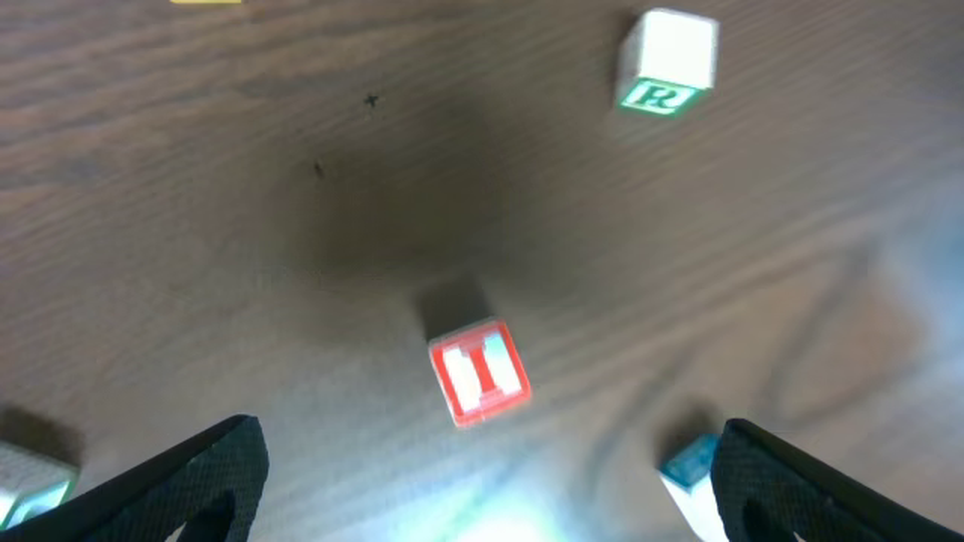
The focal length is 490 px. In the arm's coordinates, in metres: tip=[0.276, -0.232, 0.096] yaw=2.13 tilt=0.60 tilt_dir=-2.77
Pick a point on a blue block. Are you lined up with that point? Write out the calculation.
Blue block: pixel (692, 461)
Going straight down, the gripper lands at: (454, 395)
Offset right in the image ≈ 0.099 m
Offset up in the image ≈ -0.029 m
Image right, in the arm's axes = (cos(yaw), sin(yaw)) = (cos(2.13), sin(2.13)) = (-0.531, 0.848)
Image up, in the arm's axes = (-sin(yaw), cos(yaw)) = (-0.848, -0.531)
Move = offset right × image right + offset up × image up = 0.099 × (-0.531, 0.848) + (-0.029) × (-0.848, -0.531) = (-0.028, 0.099) m
New position = tip + move = (0.276, -0.232) + (-0.028, 0.099) = (0.248, -0.133) m
Length of the move = √((-0.028)² + 0.099²) = 0.103 m
Lined up (within 0.02 m)? 0.103 ≥ 0.02, so no
